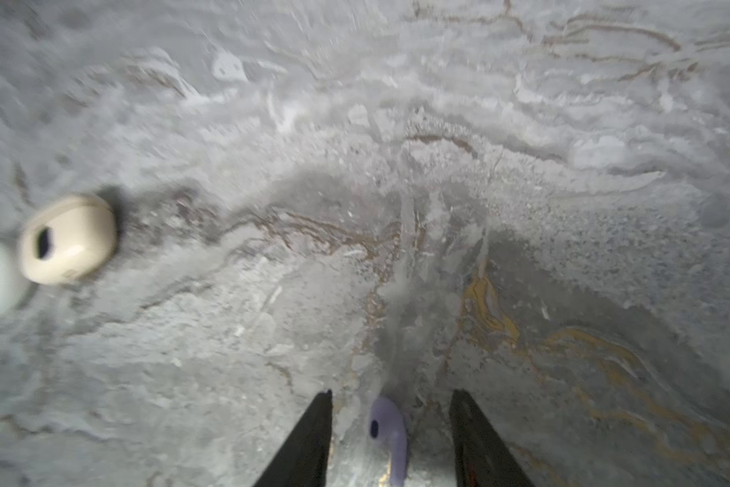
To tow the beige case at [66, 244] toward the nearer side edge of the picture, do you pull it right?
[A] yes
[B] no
B

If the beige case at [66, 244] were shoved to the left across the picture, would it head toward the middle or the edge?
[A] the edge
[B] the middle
A

